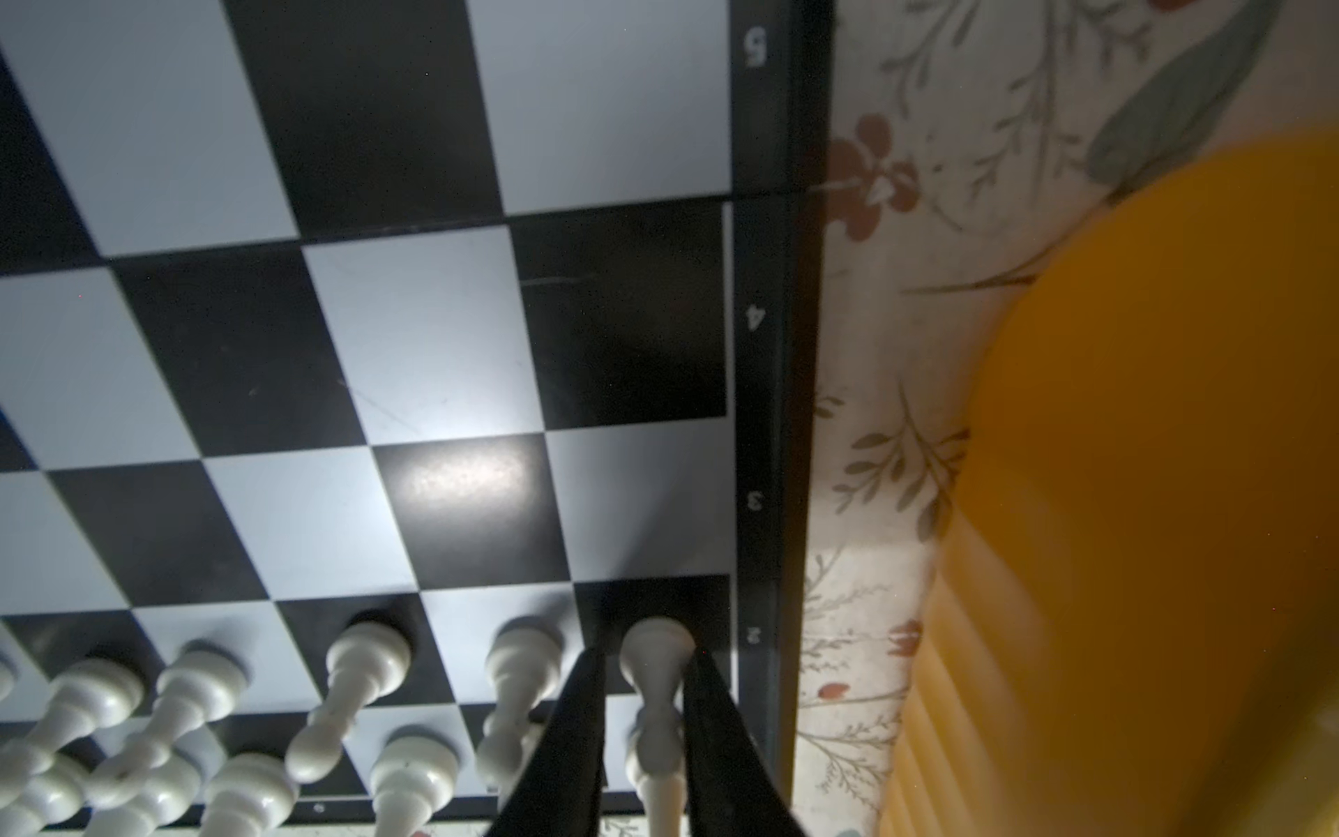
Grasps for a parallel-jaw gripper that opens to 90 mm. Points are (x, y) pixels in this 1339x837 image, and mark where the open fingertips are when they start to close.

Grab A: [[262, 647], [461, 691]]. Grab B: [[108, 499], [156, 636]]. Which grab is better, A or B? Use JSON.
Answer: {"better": "A", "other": "misses"}

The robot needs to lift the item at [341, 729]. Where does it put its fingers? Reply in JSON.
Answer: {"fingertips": [[353, 605], [369, 720]]}

